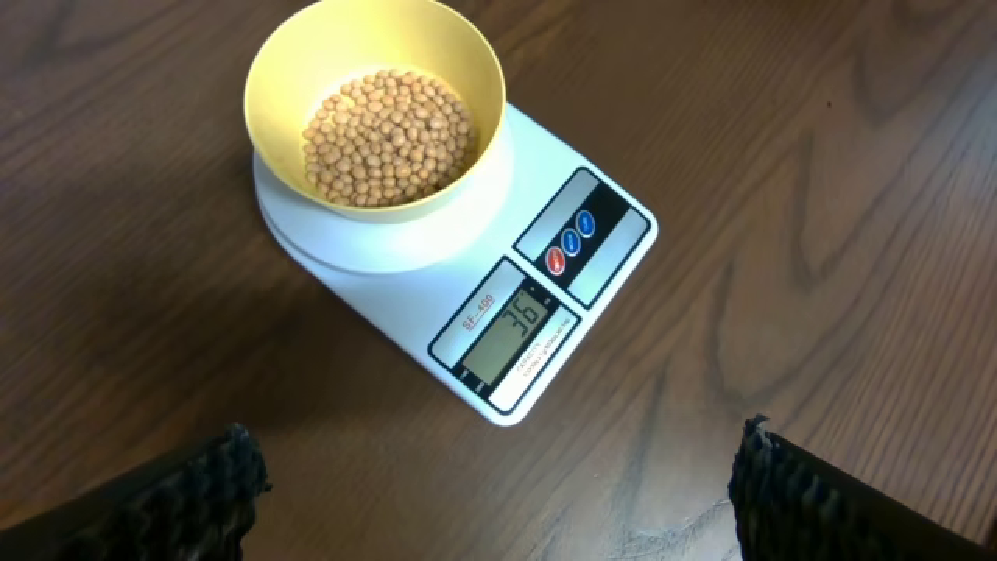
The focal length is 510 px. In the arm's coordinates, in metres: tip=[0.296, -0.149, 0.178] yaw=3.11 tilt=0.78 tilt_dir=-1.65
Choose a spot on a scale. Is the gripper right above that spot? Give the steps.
Scale: pixel (486, 281)
Going straight down, the gripper lands at: (483, 455)
Offset right in the picture ≈ -0.001 m
Offset up in the picture ≈ 0.090 m
Picture right, in the arm's axes = (cos(yaw), sin(yaw)) = (cos(3.11), sin(3.11)) = (-1.000, 0.032)
Picture up, in the arm's axes = (-sin(yaw), cos(yaw)) = (-0.032, -1.000)
Move = offset right * picture right + offset up * picture up = -0.001 * (-1.000, 0.032) + 0.090 * (-0.032, -1.000) = (-0.002, -0.090) m
Target = tip + move = (0.296, -0.149) + (-0.002, -0.090) = (0.294, -0.239) m
Length of the move = sqrt((-0.002)^2 + (-0.090)^2) = 0.090 m
Lined up (within 0.02 m)? 0.090 >= 0.02, so no
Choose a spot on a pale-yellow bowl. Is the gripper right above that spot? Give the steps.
Pale-yellow bowl: pixel (348, 38)
Going straight down, the gripper lands at: (483, 455)
Offset right in the picture ≈ -0.077 m
Offset up in the picture ≈ 0.206 m
Picture right, in the arm's axes = (cos(yaw), sin(yaw)) = (cos(3.11), sin(3.11)) = (-1.000, 0.032)
Picture up, in the arm's axes = (-sin(yaw), cos(yaw)) = (-0.032, -1.000)
Move = offset right * picture right + offset up * picture up = -0.077 * (-1.000, 0.032) + 0.206 * (-0.032, -1.000) = (0.070, -0.208) m
Target = tip + move = (0.296, -0.149) + (0.070, -0.208) = (0.366, -0.357) m
Length of the move = sqrt(0.070^2 + (-0.208)^2) = 0.219 m
Lined up (within 0.02 m)? 0.219 >= 0.02, so no
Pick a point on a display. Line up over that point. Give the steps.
Display: pixel (517, 321)
Going straight down, the gripper lands at: (483, 455)
Offset right in the picture ≈ 0.017 m
Offset up in the picture ≈ 0.069 m
Picture right, in the arm's axes = (cos(yaw), sin(yaw)) = (cos(3.11), sin(3.11)) = (-1.000, 0.032)
Picture up, in the arm's axes = (-sin(yaw), cos(yaw)) = (-0.032, -1.000)
Move = offset right * picture right + offset up * picture up = 0.017 * (-1.000, 0.032) + 0.069 * (-0.032, -1.000) = (-0.019, -0.068) m
Target = tip + move = (0.296, -0.149) + (-0.019, -0.068) = (0.277, -0.217) m
Length of the move = sqrt((-0.019)^2 + (-0.068)^2) = 0.071 m
Lined up before moving (within 0.02 m)? 0.071 >= 0.02, so no
